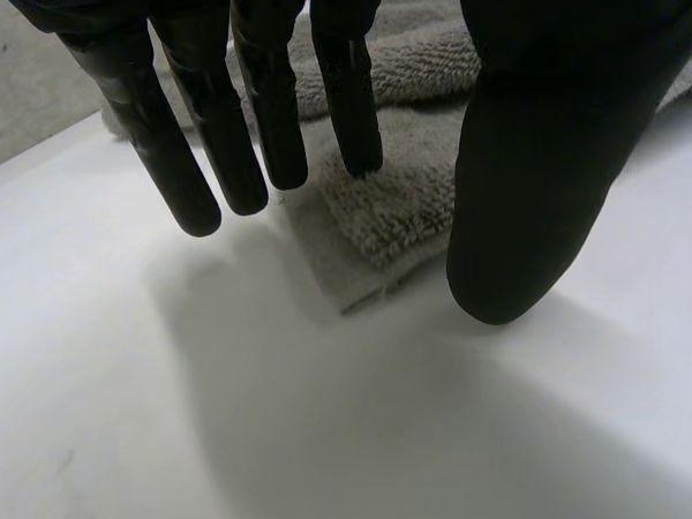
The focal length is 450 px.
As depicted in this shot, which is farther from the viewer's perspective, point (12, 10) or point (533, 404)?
point (12, 10)

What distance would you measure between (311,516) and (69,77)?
1.954ft

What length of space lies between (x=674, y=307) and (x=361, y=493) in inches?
6.15

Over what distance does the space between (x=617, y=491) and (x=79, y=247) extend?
340 millimetres

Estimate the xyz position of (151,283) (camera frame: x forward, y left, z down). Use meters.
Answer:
(0.278, 0.120, 0.015)

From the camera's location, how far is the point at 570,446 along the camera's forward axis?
16.7cm

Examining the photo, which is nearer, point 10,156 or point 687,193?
point 687,193

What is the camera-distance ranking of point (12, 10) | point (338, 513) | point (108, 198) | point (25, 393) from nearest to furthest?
point (338, 513) < point (25, 393) < point (108, 198) < point (12, 10)

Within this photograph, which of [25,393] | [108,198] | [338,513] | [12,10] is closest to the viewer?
[338,513]

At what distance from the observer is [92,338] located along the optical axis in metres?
0.255

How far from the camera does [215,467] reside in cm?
19.0

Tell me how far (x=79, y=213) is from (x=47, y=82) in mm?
298

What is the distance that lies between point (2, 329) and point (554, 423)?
308 millimetres

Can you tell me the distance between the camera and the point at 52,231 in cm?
34.2

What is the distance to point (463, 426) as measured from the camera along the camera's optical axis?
0.181 metres

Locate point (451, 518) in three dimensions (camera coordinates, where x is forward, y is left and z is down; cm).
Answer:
(15.9, -3.7, 9.2)

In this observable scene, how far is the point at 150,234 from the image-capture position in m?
0.314

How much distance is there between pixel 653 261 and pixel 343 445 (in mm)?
170

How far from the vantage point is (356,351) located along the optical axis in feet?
0.706

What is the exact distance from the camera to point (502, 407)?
0.599 ft

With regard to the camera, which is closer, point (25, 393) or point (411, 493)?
point (411, 493)

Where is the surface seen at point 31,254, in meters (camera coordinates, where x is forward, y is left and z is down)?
(0.323, 0.228, -0.004)

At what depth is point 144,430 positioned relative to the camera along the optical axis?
0.208 meters
